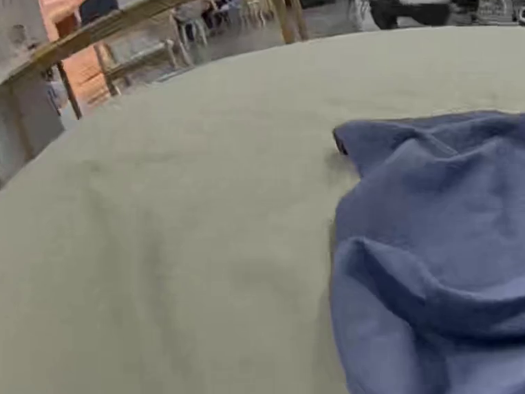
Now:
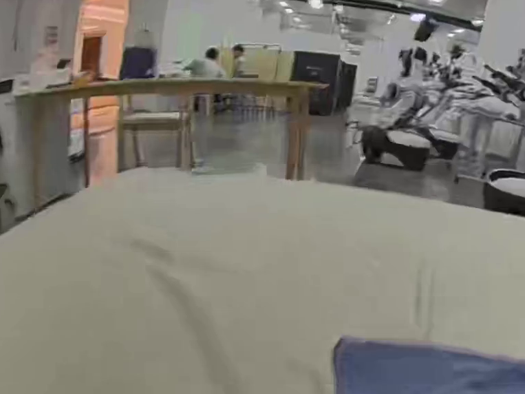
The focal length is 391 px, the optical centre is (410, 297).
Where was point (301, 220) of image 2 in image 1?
[292, 73]
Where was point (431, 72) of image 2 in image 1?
out of view
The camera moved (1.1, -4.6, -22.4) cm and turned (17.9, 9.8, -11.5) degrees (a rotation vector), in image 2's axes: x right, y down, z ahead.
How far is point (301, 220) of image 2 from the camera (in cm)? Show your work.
In image 1: (292, 73)
Lens distortion: too large to triangulate
Depth by eye ~ 80.4 cm
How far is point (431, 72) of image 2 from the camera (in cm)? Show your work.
In image 1: out of view, so can't triangulate
Depth by eye ~ 349.4 cm
